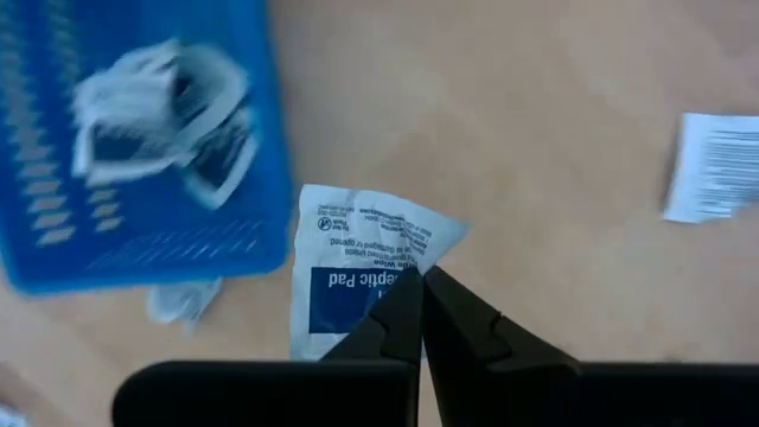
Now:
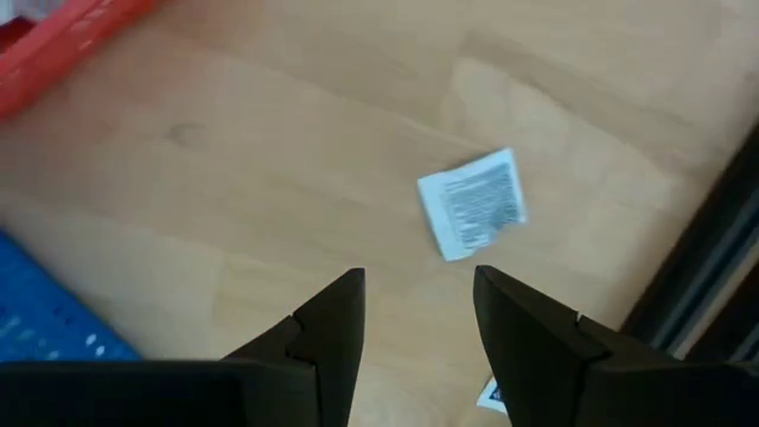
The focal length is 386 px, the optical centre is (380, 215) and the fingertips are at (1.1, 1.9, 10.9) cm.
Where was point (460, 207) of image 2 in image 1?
[716, 160]
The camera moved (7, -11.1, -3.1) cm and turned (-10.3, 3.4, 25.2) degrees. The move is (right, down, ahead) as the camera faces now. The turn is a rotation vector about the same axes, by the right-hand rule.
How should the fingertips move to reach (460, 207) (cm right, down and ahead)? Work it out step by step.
Same point in image 1: (716, 160)
Lens distortion: small
With the camera's turn undone = (716, 160) rotated by (10.3, -3.4, -25.2) degrees = (631, -47)
Parallax in y = -47 − 207 = -254 px
Pixels from centre = -47 − 215 = -262 px
Depth = (focal length × move down − pixels from centre × move ahead) ÷ parallax = (386 × (-11.1) − (-262) × (-3.1)) ÷ (-254) = (-4284.6 − 812.2) ÷ (-254) = -5096.8 ÷ (-254) = 20.1 cm
Right of the camera = (x − centre x) × depth ÷ focal length = (460 − 380) × 20.1 ÷ 386 = 4.2 cm
Down from the camera = (y − centre y) × depth ÷ focal length = (207 − 215) × 20.1 ÷ 386 = -0.4 cm
From the fingertips = (right, down, depth) − fingertips = (4.2, -0.4, 20.1) − (1.1, 1.9, 10.9) = (3.1, -2.3, 9.2) cm
Between the fingers? no
